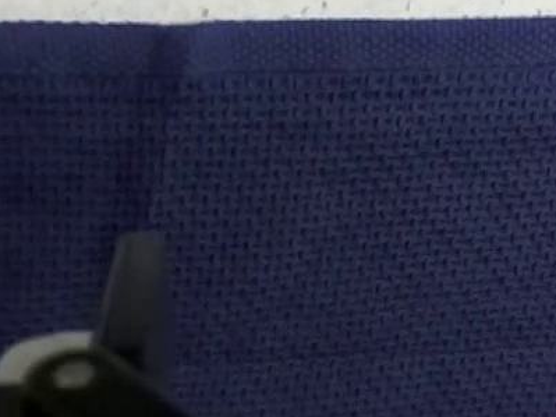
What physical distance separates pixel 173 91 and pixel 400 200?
8.8cm

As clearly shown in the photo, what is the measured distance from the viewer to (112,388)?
0.359 ft

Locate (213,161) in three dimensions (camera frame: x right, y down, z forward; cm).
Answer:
(-2.1, -1.6, 33.2)

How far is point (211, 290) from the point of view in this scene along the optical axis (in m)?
0.35

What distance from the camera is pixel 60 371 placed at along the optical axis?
113 mm

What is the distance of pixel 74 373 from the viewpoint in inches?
4.44

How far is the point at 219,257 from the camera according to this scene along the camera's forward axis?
0.34m

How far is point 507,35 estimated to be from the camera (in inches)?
13.26

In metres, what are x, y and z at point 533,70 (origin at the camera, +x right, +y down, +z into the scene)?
(0.086, -0.047, 0.344)

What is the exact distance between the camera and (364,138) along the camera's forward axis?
33.9cm

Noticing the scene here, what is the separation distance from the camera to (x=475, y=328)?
37.5 cm

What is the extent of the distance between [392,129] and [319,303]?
0.220 ft

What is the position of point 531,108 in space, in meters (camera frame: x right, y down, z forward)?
(0.086, -0.034, 0.348)

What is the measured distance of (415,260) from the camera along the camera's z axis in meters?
0.36
